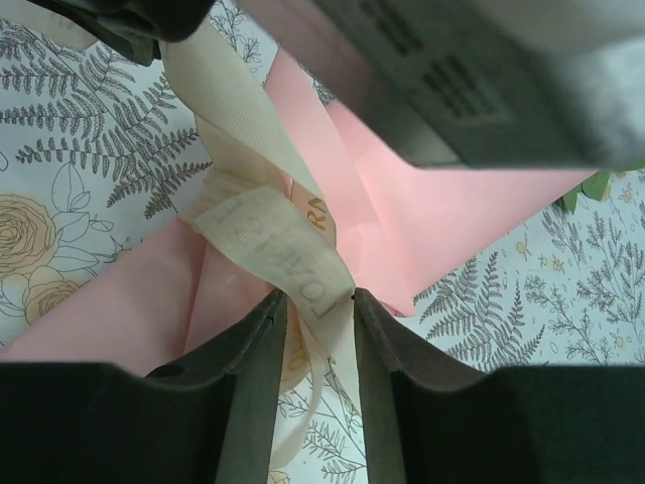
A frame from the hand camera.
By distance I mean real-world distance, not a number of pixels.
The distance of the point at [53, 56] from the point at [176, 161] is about 79mm.
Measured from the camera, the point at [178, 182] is 217mm away.
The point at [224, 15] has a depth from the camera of 241mm.
